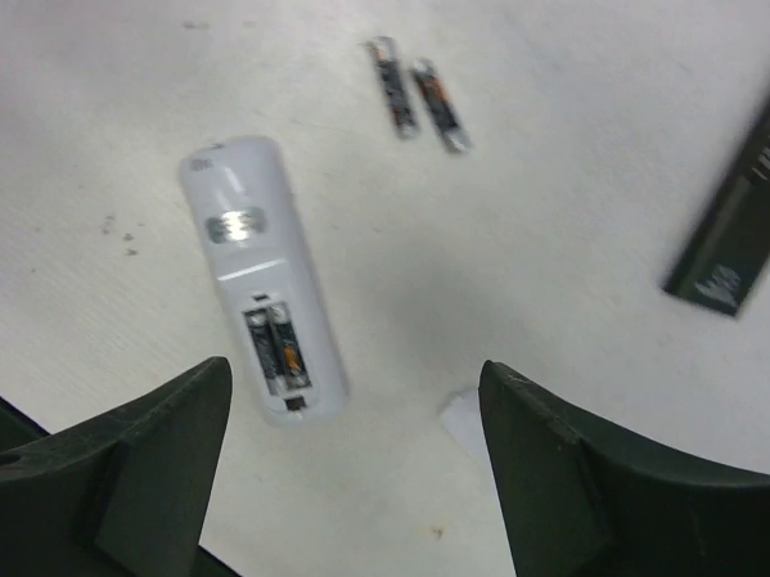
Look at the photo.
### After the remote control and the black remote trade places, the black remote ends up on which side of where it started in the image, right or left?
left

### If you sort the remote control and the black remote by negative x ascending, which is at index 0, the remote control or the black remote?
the black remote

